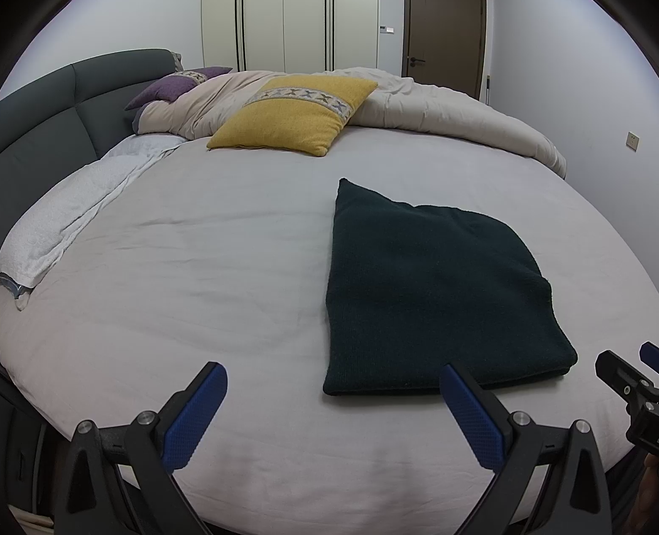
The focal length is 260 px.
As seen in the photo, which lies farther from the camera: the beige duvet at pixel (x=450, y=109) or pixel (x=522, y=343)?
The beige duvet at pixel (x=450, y=109).

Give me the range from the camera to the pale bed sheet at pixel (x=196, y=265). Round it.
29 cm.

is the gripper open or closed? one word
Open

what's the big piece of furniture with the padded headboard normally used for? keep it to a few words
Sleeping on

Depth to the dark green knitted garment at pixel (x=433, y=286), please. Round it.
22 cm.

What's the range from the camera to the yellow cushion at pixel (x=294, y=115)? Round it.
61 cm.

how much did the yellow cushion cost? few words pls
Can't tell from the photo

